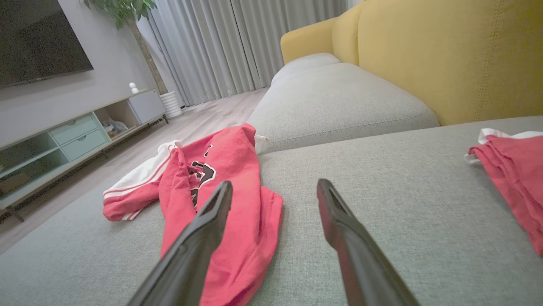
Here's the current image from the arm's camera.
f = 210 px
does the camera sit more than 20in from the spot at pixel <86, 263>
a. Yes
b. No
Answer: b
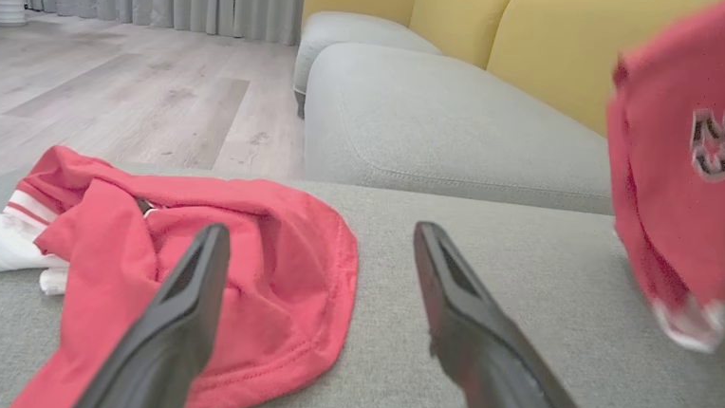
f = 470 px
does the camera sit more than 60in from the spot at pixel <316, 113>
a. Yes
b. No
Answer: b
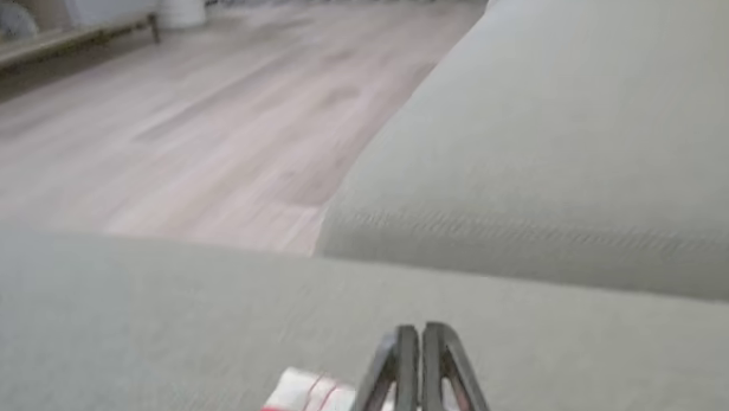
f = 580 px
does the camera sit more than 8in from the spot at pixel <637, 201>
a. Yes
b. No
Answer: a
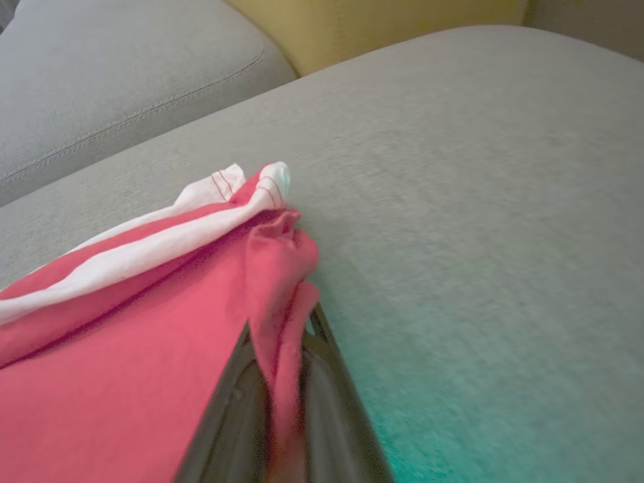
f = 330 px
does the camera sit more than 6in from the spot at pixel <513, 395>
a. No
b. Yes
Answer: a
